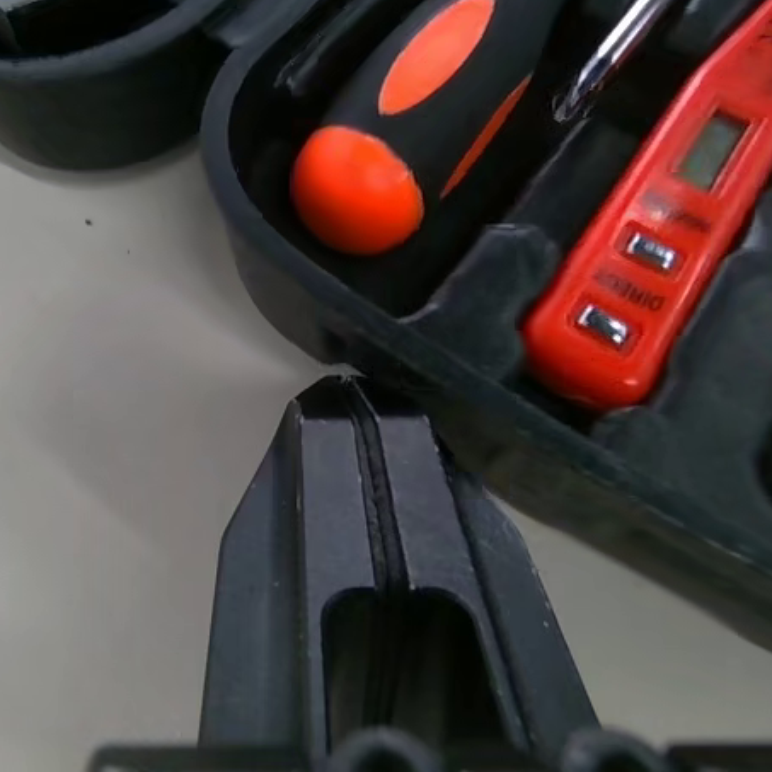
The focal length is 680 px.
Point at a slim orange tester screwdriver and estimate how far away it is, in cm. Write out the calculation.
Location: (604, 329)
Opposite edges: (647, 141), (750, 208)
Apparent size = sqrt((750 - 647)^2 + (208 - 141)^2) = 123 px
Real size ≈ 1.8 cm
Distance = focal length * real size / apparent size = 680 * 1.8 / 123 = 10.0 cm
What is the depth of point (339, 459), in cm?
7.1
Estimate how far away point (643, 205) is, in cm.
9.8
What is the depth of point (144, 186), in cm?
12.7
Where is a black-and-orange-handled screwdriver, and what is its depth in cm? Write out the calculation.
Location: (430, 99)
Opposite edges: (389, 37), (501, 126)
Apparent size = sqrt((501 - 389)^2 + (126 - 37)^2) = 143 px
Real size ≈ 2.3 cm
Distance = focal length * real size / apparent size = 680 * 2.3 / 143 = 10.9 cm
